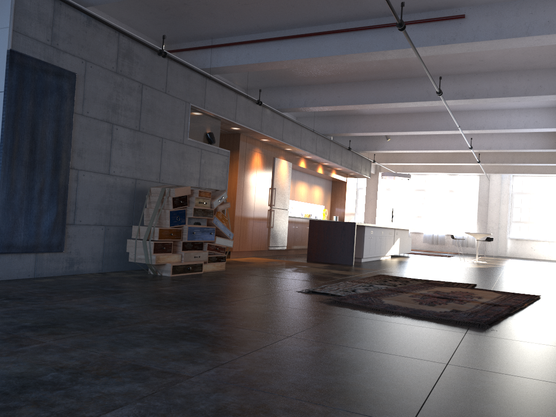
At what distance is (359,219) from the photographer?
25172 mm

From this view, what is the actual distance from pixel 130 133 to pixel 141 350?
4.68 metres

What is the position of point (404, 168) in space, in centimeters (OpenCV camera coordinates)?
(471, -227, 2142)

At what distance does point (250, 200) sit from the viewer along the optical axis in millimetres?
10890

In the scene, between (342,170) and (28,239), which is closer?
(28,239)

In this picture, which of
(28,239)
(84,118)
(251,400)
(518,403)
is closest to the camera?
(251,400)

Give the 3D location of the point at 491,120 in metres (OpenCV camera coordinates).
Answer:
(4.76, -2.42, 11.85)

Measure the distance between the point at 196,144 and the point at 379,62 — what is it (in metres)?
3.76

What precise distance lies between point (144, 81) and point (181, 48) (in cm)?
198

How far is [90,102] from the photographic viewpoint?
6.21 meters

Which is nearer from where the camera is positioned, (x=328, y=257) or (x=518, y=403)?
(x=518, y=403)

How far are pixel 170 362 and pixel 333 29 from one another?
20.4 feet

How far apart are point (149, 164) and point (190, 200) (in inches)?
33.5

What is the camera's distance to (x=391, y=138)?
1586 cm

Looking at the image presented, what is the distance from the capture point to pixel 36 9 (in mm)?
5462

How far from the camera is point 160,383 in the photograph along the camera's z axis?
2.33 m

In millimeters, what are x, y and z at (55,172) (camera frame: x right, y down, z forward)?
(-2904, -556, 5736)

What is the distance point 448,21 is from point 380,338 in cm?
504

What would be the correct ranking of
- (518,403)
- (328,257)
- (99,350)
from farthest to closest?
(328,257) > (99,350) > (518,403)

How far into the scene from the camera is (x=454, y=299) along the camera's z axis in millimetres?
5799

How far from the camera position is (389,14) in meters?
7.02

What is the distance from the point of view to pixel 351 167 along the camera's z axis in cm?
1563

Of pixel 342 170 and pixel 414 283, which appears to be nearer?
pixel 414 283
